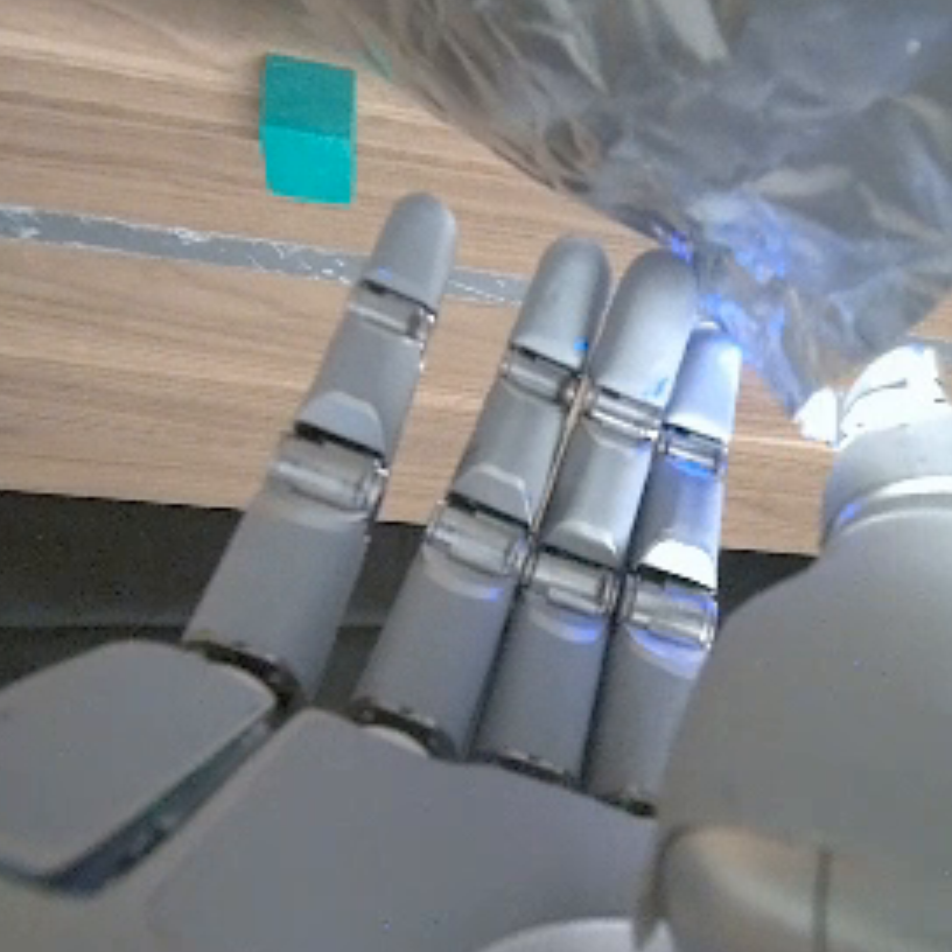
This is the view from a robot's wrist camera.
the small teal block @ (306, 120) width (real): 2.6 centimeters
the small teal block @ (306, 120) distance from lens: 22.8 centimeters
